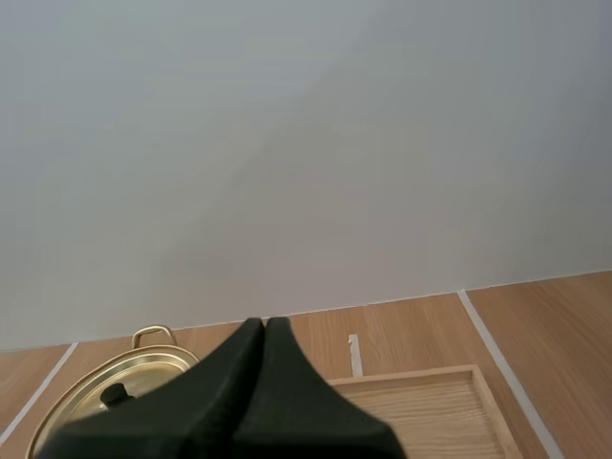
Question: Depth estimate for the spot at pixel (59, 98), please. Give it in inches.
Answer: That's 15.8 in.

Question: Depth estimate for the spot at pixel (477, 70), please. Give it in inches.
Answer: That's 15.2 in.

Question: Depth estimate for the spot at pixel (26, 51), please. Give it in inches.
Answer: That's 14.9 in.

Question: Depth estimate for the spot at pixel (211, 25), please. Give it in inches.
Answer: That's 14.4 in.

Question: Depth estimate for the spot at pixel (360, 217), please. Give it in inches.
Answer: That's 18.8 in.

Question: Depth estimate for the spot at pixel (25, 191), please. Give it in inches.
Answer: That's 18.2 in.

